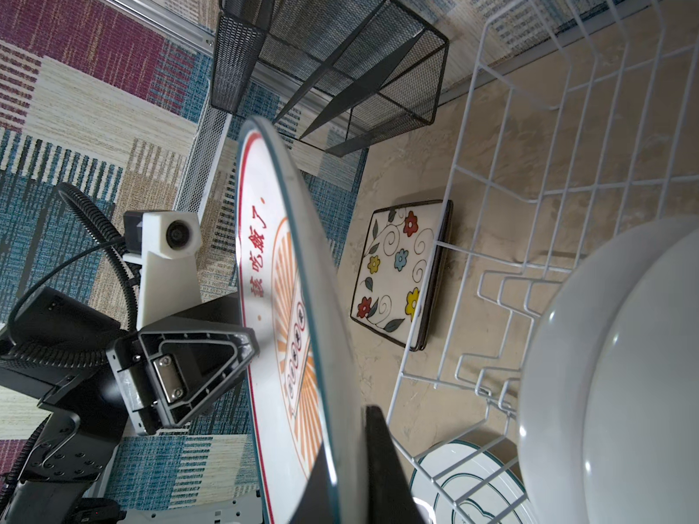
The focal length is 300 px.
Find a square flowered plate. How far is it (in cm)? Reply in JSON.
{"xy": [403, 232], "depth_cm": 51.2}
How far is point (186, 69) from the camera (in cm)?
64.7
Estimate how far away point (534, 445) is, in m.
0.145
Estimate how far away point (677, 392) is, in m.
0.113
